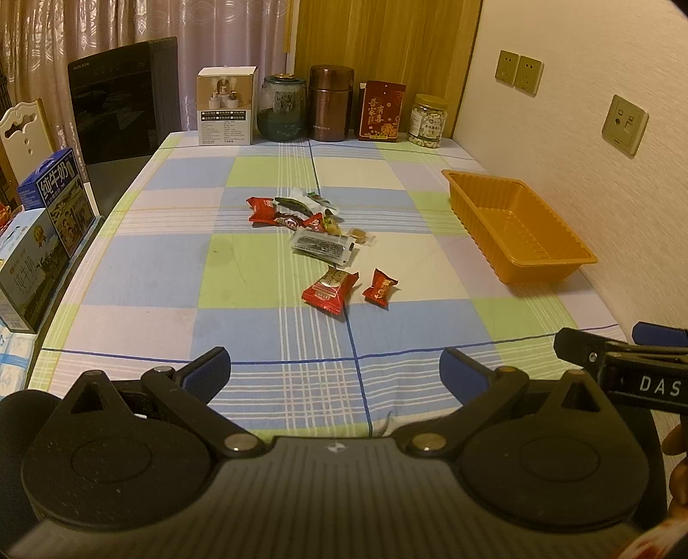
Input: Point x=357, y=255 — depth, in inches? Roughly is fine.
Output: 18 in.
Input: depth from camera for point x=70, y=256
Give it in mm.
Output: 739 mm.
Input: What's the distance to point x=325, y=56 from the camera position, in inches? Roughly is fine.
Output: 28 in.
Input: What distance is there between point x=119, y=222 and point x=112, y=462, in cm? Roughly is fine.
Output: 54 cm.
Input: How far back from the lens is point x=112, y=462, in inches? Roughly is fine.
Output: 2 in.
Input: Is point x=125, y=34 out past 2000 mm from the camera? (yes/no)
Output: No.
